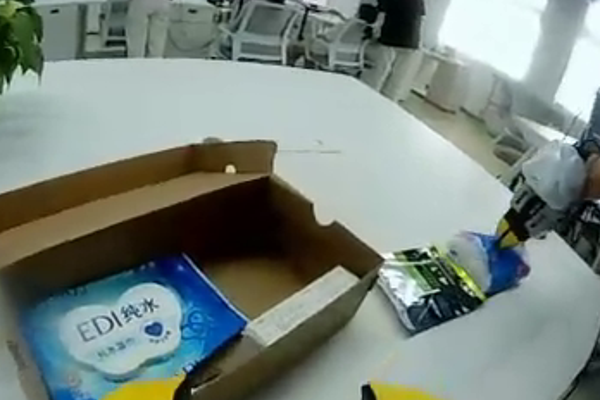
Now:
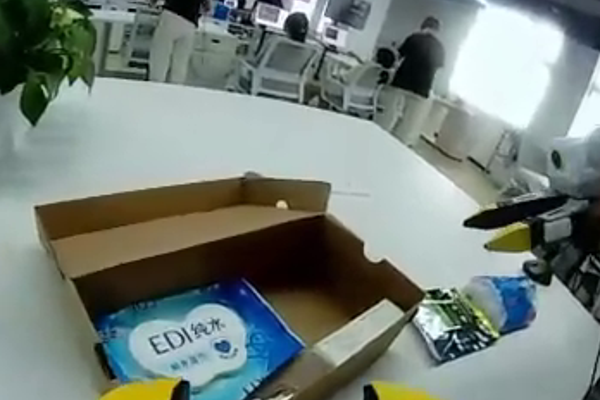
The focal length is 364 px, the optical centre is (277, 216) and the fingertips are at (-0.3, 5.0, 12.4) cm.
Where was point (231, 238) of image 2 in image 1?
[160, 211]
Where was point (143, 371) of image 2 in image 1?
[70, 360]
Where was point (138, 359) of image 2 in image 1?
[67, 348]
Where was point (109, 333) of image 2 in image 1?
[37, 323]
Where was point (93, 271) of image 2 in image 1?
[13, 262]
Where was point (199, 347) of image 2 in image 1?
[128, 331]
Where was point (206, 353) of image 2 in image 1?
[135, 337]
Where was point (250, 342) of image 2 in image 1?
[188, 322]
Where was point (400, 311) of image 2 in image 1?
[355, 277]
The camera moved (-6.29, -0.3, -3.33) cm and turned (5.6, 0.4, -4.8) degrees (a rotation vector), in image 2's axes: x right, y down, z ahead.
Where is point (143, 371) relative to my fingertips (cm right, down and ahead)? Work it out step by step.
In image 1: (70, 360)
Lens distortion: too large to triangulate
Depth by eye ~ 24.5 cm
Right of the camera ~ -10.1 cm
Down from the camera ~ 11.7 cm
From the fingertips = (right, down, depth) - fingertips = (-10.1, 11.7, 24.5) - (-0.3, 5.0, 12.4) = (-9.8, 6.7, 12.1) cm
Between the fingers? no
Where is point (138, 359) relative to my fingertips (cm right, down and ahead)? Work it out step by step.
In image 1: (67, 348)
Lens distortion: too large to triangulate
Depth by eye ~ 25.1 cm
Right of the camera ~ -10.7 cm
Down from the camera ~ 11.0 cm
From the fingertips = (right, down, depth) - fingertips = (-10.7, 11.0, 25.1) - (-0.3, 5.0, 12.4) = (-10.4, 6.0, 12.7) cm
Between the fingers? no
